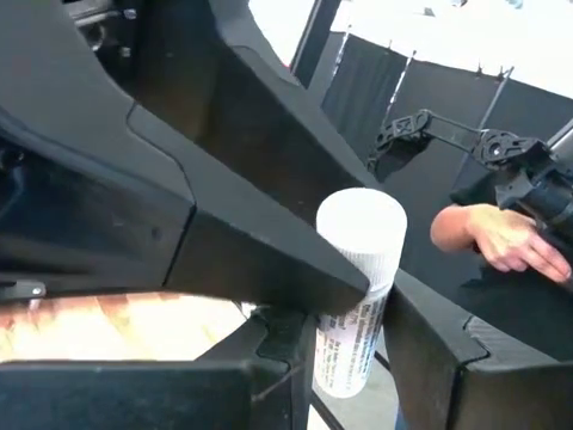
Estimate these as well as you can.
The distance from the camera to the point at (x=498, y=53) is 256 centimeters.
Of the point at (x=487, y=80) and the point at (x=26, y=247), nearest the camera position is the point at (x=26, y=247).
The scene depth at the point at (x=510, y=382) is 5 centimeters.
The camera sees the point at (x=230, y=293) at a depth of 8 centimeters.
